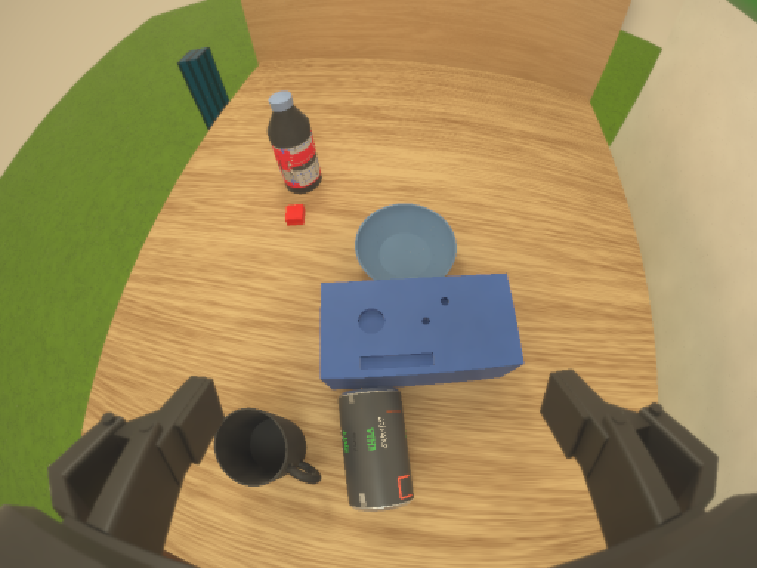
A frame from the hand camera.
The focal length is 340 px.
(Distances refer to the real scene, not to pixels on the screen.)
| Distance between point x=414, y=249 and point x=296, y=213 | 17.4 cm |
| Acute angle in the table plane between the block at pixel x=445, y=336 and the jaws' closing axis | 2 deg |
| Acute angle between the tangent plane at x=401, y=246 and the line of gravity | 90 deg |
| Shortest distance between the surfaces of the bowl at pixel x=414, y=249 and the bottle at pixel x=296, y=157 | 11.8 cm |
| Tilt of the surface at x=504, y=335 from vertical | 90 deg |
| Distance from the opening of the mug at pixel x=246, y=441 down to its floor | 8.2 cm |
